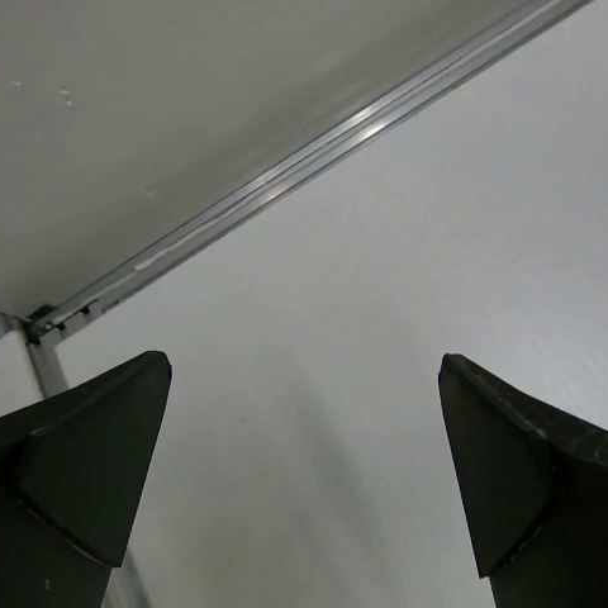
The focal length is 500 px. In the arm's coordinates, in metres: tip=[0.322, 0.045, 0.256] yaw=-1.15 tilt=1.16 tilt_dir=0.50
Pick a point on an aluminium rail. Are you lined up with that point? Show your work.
Aluminium rail: at (305, 153)
Where the gripper would land if it went straight down: (371, 415)
Error right in the picture ≈ -0.056 m
Error up in the picture ≈ 0.238 m
Picture right, in the arm's axes = (cos(yaw), sin(yaw)) = (cos(-1.15), sin(-1.15)) = (0.408, -0.913)
Picture up, in the arm's axes = (-sin(yaw), cos(yaw)) = (0.913, 0.408)
Move = error right × picture right + error up × picture up = -0.056 × (0.408, -0.913) + 0.238 × (0.913, 0.408) = (0.194, 0.148) m
Target = tip + move = (0.322, 0.045) + (0.194, 0.148) = (0.516, 0.193) m
Distance to move = √(0.194² + 0.148²) = 0.244 m
Lined up (within 0.02 m)? 0.244 ≥ 0.02, so no
